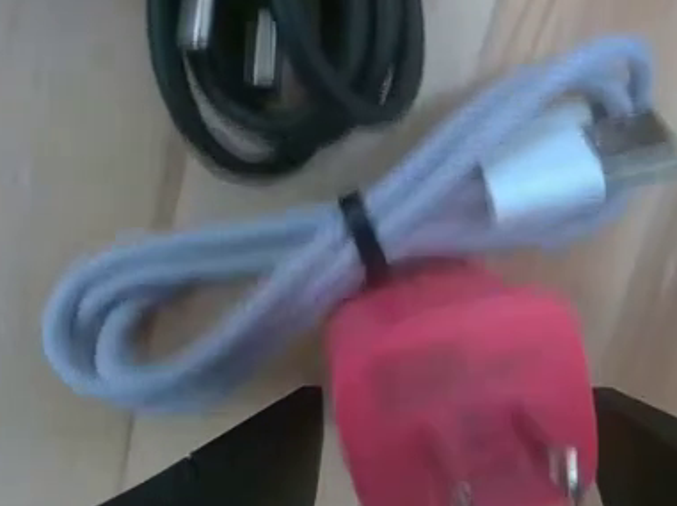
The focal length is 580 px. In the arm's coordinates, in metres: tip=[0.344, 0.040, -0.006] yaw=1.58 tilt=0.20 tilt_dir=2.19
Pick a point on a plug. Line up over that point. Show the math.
Plug: pixel (457, 403)
Going straight down, the gripper lands at: (456, 407)
Offset right in the picture ≈ -0.009 m
Offset up in the picture ≈ 0.015 m
Picture right, in the arm's axes = (cos(yaw), sin(yaw)) = (cos(1.58), sin(1.58)) = (-0.009, 1.000)
Picture up, in the arm's axes = (-sin(yaw), cos(yaw)) = (-1.000, -0.009)
Move = offset right × picture right + offset up × picture up = -0.009 × (-0.009, 1.000) + 0.015 × (-1.000, -0.009) = (-0.015, -0.009) m
New position = tip + move = (0.344, 0.040) + (-0.015, -0.009) = (0.329, 0.031) m
Distance to move = √((-0.015)² + (-0.009)²) = 0.017 m
Lined up already (within 0.02 m)? 0.017 < 0.02, so yes
